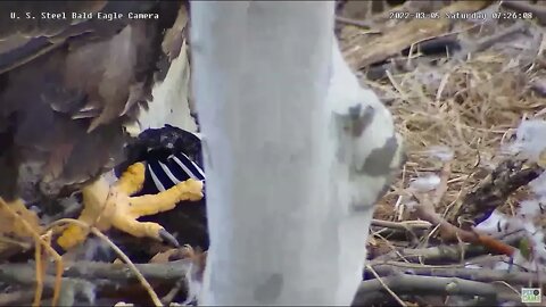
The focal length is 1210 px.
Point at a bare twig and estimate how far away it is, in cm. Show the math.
Position in the image: (432, 254)
Edges: (372, 260), (486, 250)
Apparent size = √((486 − 372)² + (260 − 250)²) = 114 px
Actual size ≈ 12.1 cm
Depth = focal length × actual size ÷ apparent size = 1210 × 12.1 ÷ 114 = 128.4 cm
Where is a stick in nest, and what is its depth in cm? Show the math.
Position in the image: (447, 226)
Edges: (415, 192), (511, 255)
Apparent size = √((511 − 415)² + (255 − 192)²) = 115 px
Actual size ≈ 12.3 cm
Depth = focal length × actual size ÷ apparent size = 1210 × 12.3 ÷ 115 = 129.4 cm
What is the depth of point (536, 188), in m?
1.37
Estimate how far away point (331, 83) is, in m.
1.03
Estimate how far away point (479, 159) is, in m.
1.40
